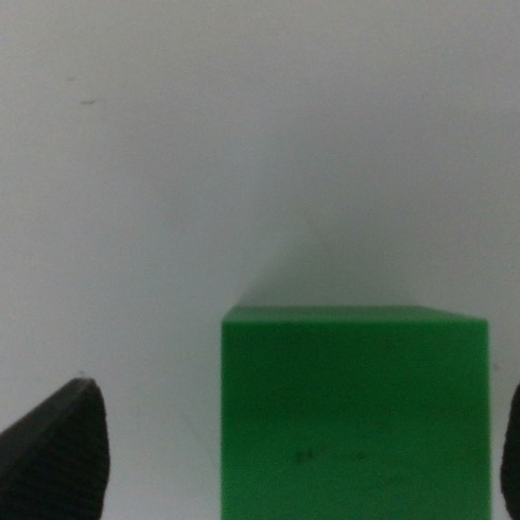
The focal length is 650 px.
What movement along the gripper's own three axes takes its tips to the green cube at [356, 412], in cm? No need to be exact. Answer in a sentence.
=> The hand-frame displacement from the fingertips to the green cube at [356, 412] is 1 cm to the right, 0 cm up and 0 cm forward.
